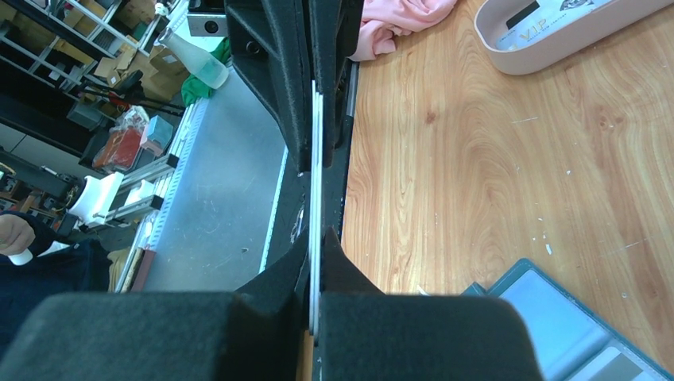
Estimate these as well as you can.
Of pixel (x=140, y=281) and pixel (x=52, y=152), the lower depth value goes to pixel (x=140, y=281).
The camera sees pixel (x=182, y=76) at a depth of 330.1cm.
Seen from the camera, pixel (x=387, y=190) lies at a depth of 40.1cm.
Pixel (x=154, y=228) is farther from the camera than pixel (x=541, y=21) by 37.1cm.
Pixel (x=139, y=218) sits 80.1cm from the camera.
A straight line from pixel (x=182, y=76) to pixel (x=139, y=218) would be 293.6cm long.
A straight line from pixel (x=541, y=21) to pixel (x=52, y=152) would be 427.7cm long.
